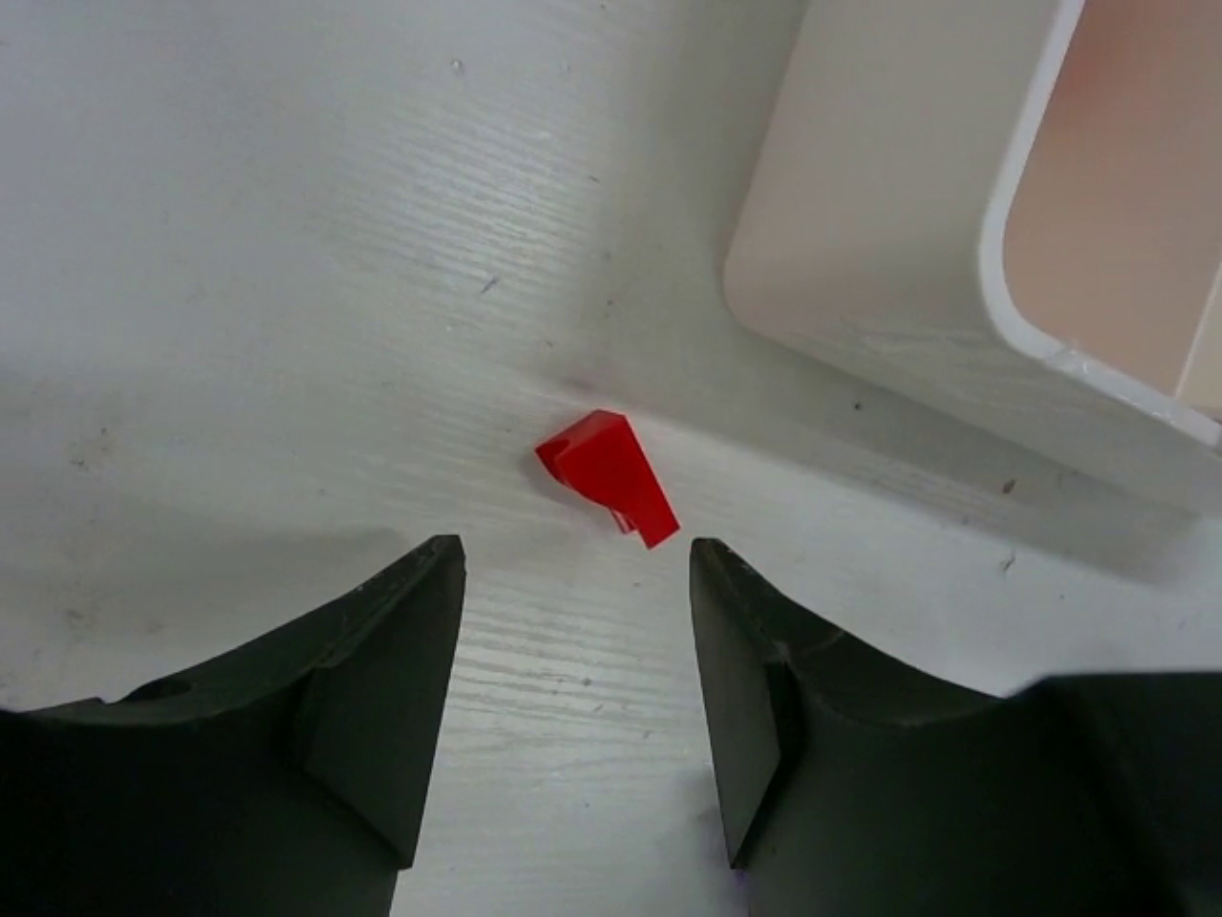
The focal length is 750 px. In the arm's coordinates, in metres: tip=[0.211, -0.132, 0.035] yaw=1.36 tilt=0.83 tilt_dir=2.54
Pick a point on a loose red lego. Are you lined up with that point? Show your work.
Loose red lego: at (608, 478)
Going straight down, the gripper lands at: (538, 519)
Gap right in the image: about 0.013 m
Gap up in the image: about 0.012 m
Image right, in the arm's axes = (cos(yaw), sin(yaw)) = (cos(1.36), sin(1.36)) = (0.209, 0.978)
Image up, in the arm's axes = (-sin(yaw), cos(yaw)) = (-0.978, 0.209)
Move = gap right * image right + gap up * image up = 0.013 * (0.209, 0.978) + 0.012 * (-0.978, 0.209) = (-0.009, 0.015) m
Target = tip + move = (0.211, -0.132) + (-0.009, 0.015) = (0.202, -0.117) m
Distance to move = sqrt((-0.009)^2 + 0.015^2) = 0.017 m
Lined up (within 0.02 m)? 0.017 < 0.02, so yes
